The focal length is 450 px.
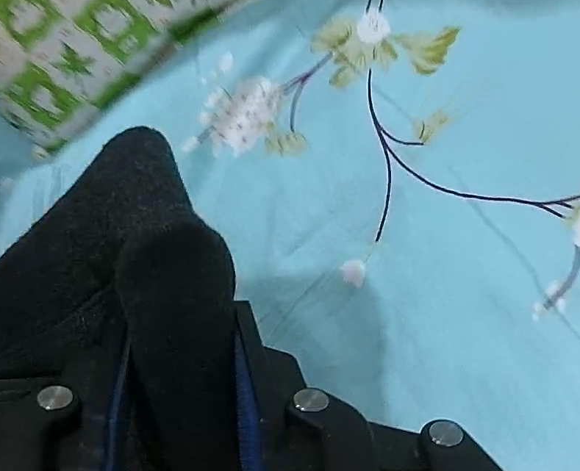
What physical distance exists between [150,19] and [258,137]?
10.9cm

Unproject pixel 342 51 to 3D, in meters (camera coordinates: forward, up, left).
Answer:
(0.224, 0.095, -0.031)

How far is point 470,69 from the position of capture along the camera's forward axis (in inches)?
7.67

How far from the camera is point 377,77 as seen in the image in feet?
0.698

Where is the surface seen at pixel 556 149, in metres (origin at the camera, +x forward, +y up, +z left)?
(0.168, 0.033, -0.117)

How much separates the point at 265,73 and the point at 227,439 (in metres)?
0.191

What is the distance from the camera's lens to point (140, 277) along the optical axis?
0.097 meters

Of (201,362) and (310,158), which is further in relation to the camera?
(310,158)

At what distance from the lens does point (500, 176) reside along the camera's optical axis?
0.580 feet

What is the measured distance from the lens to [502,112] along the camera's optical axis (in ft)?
0.603

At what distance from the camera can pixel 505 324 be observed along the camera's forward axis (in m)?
0.159

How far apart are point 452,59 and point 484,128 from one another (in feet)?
0.133

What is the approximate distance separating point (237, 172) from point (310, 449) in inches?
6.62

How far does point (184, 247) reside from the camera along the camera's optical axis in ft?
0.328

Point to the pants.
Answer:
(140,228)

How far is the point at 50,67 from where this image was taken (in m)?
0.243

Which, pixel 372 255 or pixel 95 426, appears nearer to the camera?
pixel 95 426

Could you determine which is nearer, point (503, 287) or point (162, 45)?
point (503, 287)
